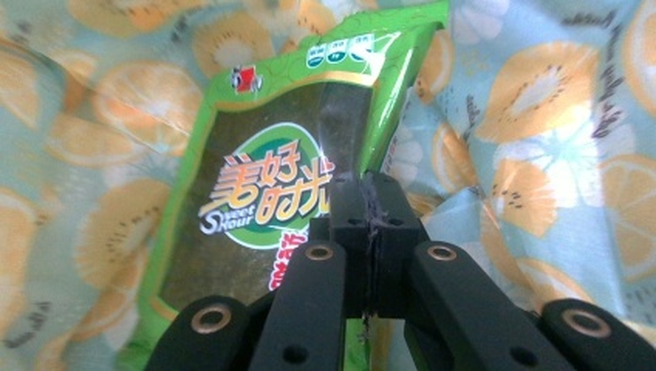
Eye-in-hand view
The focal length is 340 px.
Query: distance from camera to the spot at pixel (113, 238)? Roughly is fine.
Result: 13 cm.
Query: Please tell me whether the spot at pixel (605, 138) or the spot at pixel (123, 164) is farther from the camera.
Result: The spot at pixel (123, 164).
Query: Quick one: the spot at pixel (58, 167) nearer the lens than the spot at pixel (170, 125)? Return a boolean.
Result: True
